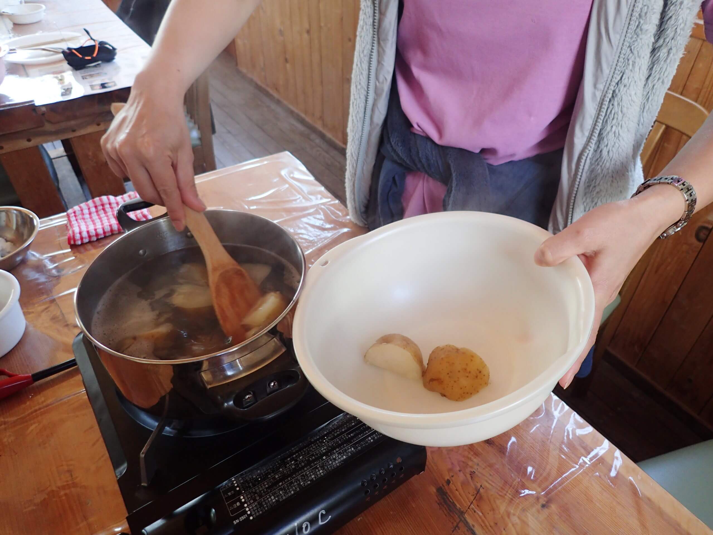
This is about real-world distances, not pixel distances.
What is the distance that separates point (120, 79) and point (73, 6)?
1.22 m

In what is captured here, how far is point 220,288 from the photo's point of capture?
71 cm

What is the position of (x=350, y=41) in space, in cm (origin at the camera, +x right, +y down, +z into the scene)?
(-3, -116, 246)

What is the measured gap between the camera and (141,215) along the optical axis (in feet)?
3.65

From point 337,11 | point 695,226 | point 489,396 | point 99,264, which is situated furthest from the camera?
point 337,11

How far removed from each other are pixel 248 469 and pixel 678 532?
0.52 meters

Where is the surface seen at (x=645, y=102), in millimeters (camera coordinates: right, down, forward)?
(446, -255, 741)

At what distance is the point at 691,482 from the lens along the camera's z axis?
0.85 m

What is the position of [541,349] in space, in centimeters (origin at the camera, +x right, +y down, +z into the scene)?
(21, 9, 55)

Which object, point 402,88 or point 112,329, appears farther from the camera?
point 402,88

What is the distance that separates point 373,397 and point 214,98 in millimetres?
3630

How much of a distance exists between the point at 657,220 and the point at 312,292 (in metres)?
0.45

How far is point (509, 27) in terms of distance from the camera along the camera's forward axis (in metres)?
0.68

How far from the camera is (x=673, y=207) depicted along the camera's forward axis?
24.5 inches

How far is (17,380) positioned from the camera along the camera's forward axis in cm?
73

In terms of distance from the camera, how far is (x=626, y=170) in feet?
2.59

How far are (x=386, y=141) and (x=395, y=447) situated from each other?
1.78 feet

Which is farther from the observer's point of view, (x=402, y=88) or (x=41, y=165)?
(x=41, y=165)

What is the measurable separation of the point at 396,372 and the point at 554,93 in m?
0.49

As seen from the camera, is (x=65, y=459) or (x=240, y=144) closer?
(x=65, y=459)

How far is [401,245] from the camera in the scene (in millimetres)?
628

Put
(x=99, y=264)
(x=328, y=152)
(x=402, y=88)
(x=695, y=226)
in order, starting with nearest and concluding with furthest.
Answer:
(x=99, y=264), (x=402, y=88), (x=695, y=226), (x=328, y=152)

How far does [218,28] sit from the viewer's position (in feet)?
2.52
